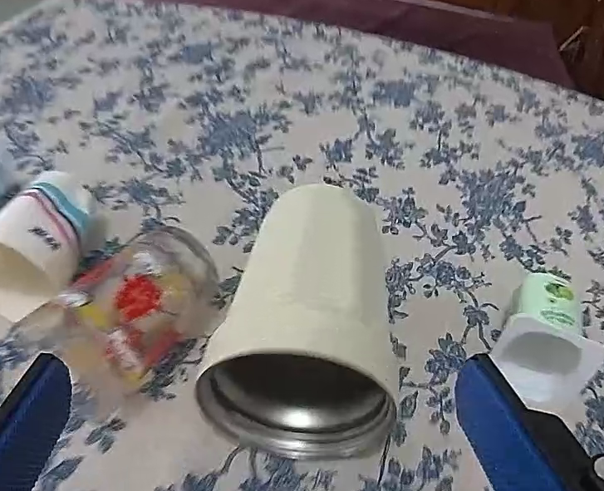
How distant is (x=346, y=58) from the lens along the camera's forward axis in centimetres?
56.6

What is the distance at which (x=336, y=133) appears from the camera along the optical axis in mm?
453

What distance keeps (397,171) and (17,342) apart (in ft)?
1.04

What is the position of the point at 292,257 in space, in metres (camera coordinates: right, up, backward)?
(-0.004, -0.005, -0.241)

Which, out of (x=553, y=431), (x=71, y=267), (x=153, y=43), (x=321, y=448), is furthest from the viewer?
(x=153, y=43)

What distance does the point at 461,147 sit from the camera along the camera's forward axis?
459 mm

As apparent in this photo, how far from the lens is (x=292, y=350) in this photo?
0.625 feet

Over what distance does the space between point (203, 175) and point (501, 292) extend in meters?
0.24

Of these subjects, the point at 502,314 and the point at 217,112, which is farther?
the point at 217,112

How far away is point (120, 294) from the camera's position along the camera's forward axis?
0.776ft

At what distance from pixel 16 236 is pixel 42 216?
26 mm

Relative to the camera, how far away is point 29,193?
280 millimetres

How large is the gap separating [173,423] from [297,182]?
21.4 cm

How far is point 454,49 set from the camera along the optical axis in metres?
0.91

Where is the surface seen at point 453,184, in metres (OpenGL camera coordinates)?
(0.128, 0.051, -0.418)

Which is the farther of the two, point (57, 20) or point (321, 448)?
point (57, 20)

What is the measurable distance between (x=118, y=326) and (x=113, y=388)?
55mm

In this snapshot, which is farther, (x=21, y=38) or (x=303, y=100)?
(x=21, y=38)

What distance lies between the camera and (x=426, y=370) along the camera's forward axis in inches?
11.45

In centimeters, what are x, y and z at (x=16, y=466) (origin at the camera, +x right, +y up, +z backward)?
(-5.3, -4.3, -8.0)

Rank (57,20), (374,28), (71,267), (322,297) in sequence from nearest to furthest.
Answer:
(322,297), (71,267), (57,20), (374,28)

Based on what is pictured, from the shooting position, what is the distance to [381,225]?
37.4cm

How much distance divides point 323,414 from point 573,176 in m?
0.36
